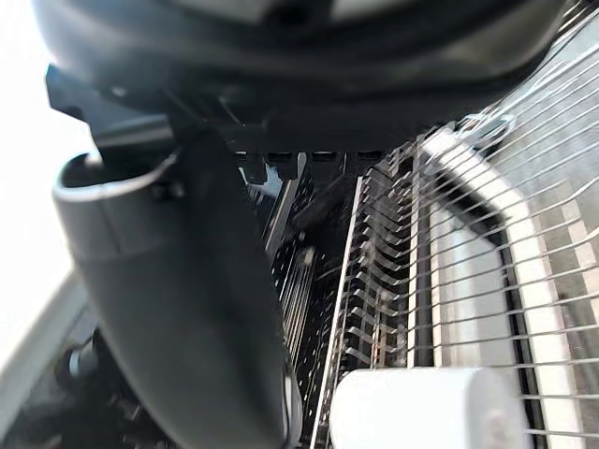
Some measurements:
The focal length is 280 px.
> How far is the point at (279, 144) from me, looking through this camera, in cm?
7.6 cm
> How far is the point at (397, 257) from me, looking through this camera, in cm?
38.8 cm
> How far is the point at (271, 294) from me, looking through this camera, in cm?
7.5 cm
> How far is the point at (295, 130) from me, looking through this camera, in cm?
6.9 cm
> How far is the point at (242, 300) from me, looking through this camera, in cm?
6.6 cm
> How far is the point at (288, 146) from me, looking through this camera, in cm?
7.8 cm
